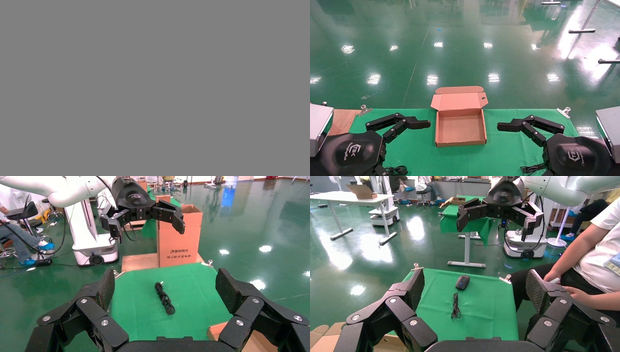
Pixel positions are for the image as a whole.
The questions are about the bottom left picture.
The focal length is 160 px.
Euclidean distance the surface at <80, 283> to the surface at <253, 342> - 1732 millimetres
real distance the surface at <74, 330> to the surface at <172, 335> - 550 millimetres
more distant: the surface at <80, 283> or the surface at <74, 330> - the surface at <80, 283>
lens-to-surface at <172, 335> distance - 587 millimetres
camera range to the surface at <253, 342> - 563 millimetres
